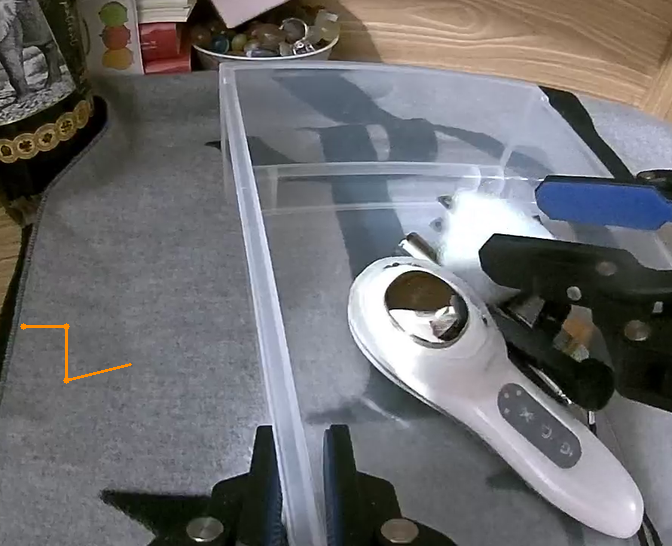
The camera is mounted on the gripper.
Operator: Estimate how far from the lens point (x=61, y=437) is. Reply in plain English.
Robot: In camera coordinates, point (x=61, y=437) has a depth of 14.6 centimetres.
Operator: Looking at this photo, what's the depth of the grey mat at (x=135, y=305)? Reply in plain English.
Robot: Measured from the camera, the grey mat at (x=135, y=305) is 18.9 centimetres away.
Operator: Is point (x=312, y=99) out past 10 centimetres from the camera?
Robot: Yes.
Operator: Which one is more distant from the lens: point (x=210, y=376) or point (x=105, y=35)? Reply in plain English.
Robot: Depth comparison of point (x=210, y=376) and point (x=105, y=35): the farther is point (x=105, y=35).
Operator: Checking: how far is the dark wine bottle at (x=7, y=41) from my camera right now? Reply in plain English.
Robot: The dark wine bottle at (x=7, y=41) lies at roughly 14.4 centimetres from the camera.
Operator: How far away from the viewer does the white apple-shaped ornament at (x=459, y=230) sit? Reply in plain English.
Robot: The estimated depth of the white apple-shaped ornament at (x=459, y=230) from the camera is 20.5 centimetres.
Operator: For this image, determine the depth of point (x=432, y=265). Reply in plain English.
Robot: Seen from the camera, point (x=432, y=265) lies at a depth of 17.4 centimetres.
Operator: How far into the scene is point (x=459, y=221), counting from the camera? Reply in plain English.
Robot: Point (x=459, y=221) appears at a camera distance of 20.6 centimetres.
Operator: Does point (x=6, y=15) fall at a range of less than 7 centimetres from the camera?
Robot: No.
